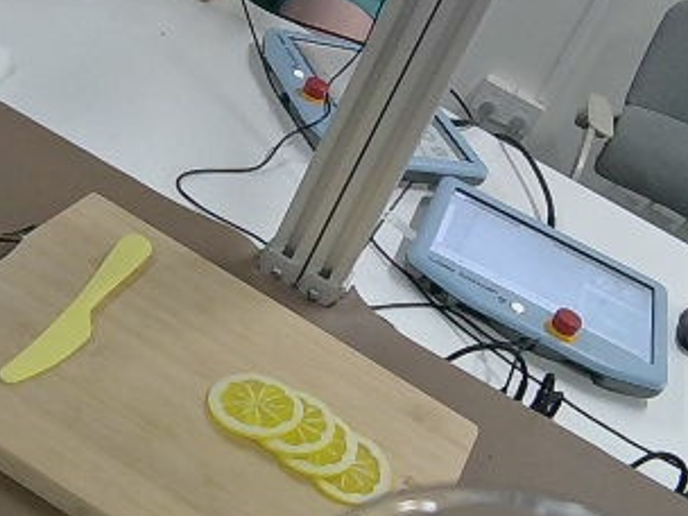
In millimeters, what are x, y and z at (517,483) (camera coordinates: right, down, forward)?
(121, 157, 732)

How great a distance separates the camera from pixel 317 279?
783 millimetres

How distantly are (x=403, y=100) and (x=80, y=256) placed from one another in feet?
0.790

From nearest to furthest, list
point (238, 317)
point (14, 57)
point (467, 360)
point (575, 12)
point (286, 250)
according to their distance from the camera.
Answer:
point (238, 317) < point (286, 250) < point (467, 360) < point (14, 57) < point (575, 12)

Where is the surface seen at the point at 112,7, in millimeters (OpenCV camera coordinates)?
(-285, -308, 1289)

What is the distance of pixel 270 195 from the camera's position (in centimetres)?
109.9

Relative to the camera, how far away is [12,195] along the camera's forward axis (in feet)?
2.487

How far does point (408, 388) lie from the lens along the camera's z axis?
2.422 feet

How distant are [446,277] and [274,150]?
0.855 ft

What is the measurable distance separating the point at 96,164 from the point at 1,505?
1.112 ft

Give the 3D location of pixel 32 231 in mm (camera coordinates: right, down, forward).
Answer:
(-208, -18, 709)

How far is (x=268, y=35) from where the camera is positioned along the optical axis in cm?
135.1

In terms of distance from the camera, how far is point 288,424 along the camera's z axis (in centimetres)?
64.7

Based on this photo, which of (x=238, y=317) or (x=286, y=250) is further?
(x=286, y=250)

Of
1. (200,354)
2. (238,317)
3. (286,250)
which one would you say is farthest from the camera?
(286,250)

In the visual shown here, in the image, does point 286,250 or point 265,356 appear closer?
point 265,356

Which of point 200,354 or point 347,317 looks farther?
point 347,317

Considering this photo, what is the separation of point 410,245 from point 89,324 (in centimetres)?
48.6

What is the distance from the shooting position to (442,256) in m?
1.086

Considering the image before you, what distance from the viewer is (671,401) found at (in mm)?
1096

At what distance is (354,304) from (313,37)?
67.8cm

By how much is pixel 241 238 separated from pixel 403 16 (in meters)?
0.237

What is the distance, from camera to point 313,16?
5.027 feet
